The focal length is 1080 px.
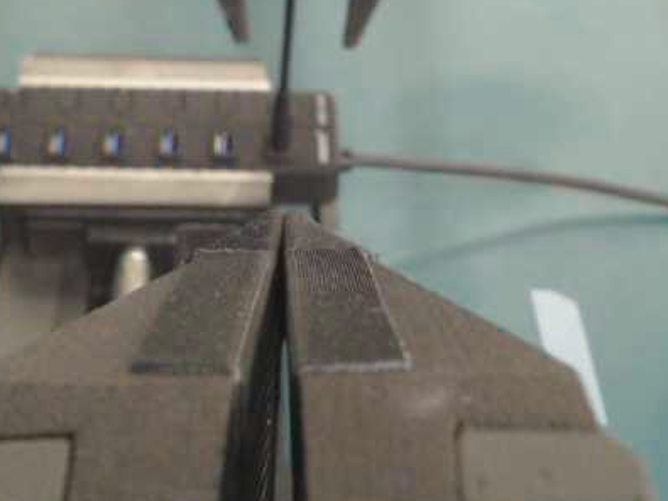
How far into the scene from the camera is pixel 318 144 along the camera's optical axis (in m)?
0.42

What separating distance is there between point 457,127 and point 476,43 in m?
0.06

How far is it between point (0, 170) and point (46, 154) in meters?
0.02

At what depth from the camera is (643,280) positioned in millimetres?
454

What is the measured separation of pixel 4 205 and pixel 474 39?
10.40 inches

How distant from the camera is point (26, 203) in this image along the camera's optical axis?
0.39m

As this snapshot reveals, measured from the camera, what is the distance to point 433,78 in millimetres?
525

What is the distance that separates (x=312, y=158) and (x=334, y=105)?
0.107ft

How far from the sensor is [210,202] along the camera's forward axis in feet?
1.30

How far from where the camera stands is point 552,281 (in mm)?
449

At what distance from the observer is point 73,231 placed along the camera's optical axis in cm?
39.8

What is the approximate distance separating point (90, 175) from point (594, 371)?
0.21 meters

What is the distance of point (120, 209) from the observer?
0.39 m

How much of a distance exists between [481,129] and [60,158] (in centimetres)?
20.2

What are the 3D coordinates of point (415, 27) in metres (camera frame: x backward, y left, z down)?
(-0.548, -0.042, -0.114)

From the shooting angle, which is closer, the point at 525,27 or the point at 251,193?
the point at 251,193

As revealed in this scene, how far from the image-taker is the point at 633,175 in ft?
1.62

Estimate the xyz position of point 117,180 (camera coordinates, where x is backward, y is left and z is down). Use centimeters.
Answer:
(-39.7, 8.0, -2.6)

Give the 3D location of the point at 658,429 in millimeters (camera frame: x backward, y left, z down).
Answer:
(-410, -122, 67)
